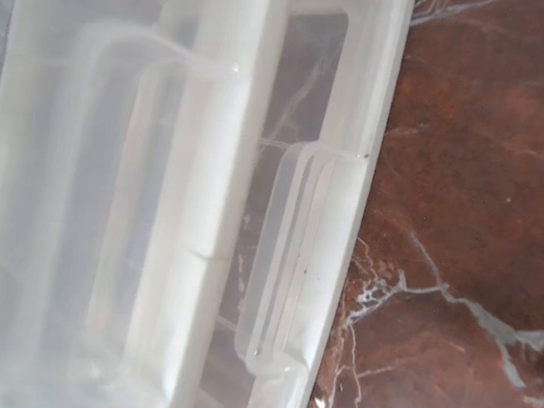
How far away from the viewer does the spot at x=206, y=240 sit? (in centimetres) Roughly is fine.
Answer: Estimated at 10 centimetres.
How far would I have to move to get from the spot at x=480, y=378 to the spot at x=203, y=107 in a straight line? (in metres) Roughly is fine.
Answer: Best guess: 0.12 metres.
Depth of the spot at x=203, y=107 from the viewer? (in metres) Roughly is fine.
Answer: Looks like 0.10 metres.
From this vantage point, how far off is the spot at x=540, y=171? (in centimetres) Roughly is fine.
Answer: Estimated at 11 centimetres.
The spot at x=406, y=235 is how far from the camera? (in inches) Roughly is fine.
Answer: It's 6 inches away.
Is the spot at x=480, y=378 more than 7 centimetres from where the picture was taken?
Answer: yes
